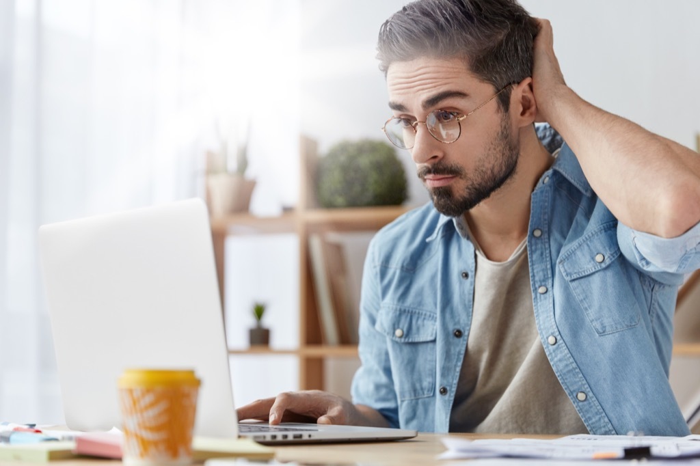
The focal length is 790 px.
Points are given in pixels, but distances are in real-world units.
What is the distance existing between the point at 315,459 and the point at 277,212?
2.25 metres

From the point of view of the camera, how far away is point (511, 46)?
61.4 inches

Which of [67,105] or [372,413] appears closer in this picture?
[372,413]

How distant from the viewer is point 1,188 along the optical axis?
79.6 inches

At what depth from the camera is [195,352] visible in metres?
0.84

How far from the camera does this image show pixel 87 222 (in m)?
0.95

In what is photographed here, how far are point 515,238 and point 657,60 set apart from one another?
133 centimetres

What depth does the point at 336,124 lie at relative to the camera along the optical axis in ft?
9.65

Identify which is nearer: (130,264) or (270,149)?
(130,264)

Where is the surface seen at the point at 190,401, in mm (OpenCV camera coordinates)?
(-137, 145, 676)

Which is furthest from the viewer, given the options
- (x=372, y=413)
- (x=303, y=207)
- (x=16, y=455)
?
(x=303, y=207)

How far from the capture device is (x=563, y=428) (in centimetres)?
147

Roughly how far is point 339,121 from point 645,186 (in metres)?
1.77

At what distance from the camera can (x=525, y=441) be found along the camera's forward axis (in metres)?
0.89

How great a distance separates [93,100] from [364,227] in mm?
956

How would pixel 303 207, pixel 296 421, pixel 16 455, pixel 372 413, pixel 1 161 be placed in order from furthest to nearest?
1. pixel 303 207
2. pixel 1 161
3. pixel 372 413
4. pixel 296 421
5. pixel 16 455

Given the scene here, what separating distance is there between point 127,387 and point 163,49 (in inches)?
91.5

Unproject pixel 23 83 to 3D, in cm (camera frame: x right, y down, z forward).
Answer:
(-88, -40, 212)

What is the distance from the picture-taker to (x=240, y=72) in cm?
306

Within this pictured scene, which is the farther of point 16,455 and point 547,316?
point 547,316

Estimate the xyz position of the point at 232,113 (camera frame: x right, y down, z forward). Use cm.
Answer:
(-45, -46, 303)

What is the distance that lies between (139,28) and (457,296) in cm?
163

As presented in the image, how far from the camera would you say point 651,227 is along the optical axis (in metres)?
1.28
